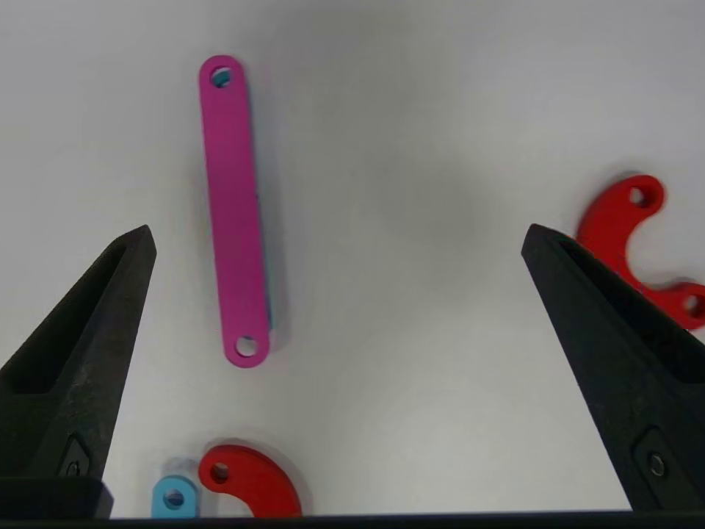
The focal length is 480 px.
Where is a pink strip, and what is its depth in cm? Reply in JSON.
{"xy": [225, 105], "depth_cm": 19.5}
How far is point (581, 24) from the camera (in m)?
0.197
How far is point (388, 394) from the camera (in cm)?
21.3
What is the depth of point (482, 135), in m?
0.206
